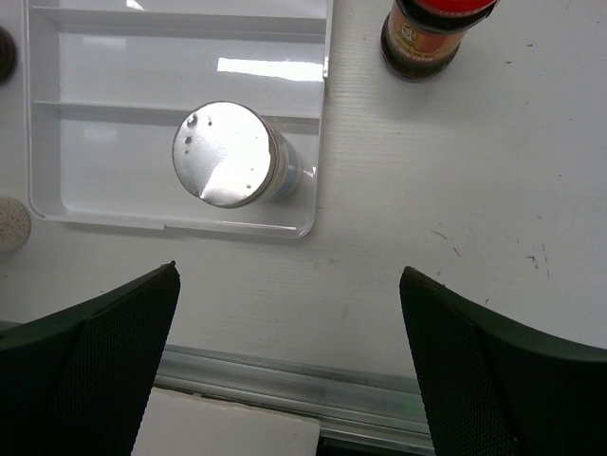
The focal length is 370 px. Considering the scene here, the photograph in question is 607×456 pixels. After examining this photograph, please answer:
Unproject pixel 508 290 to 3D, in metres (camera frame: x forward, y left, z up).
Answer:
(0.343, -0.191, -0.052)

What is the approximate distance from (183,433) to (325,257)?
0.240 meters

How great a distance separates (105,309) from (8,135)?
0.400m

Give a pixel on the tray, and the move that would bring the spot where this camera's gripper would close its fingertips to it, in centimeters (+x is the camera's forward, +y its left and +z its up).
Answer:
(96, 95), offset (21.1, 19.7, 15.2)

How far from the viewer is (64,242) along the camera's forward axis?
0.388m

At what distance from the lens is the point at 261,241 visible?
36.4 cm

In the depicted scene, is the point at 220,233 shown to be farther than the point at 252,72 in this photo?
Yes

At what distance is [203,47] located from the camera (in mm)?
344

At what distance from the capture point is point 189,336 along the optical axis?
38.4 cm

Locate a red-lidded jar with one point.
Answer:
(432, 39)

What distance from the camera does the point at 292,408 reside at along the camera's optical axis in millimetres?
386

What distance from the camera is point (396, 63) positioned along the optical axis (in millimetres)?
311

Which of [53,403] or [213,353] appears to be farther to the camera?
[213,353]

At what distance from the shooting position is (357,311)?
0.361 metres

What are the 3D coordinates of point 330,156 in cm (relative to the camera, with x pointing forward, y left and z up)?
(34.9, -2.5, 7.2)

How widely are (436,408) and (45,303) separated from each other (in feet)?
1.412

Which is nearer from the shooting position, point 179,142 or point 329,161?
point 179,142

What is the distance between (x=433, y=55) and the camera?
277 mm

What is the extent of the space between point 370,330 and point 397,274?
61 millimetres
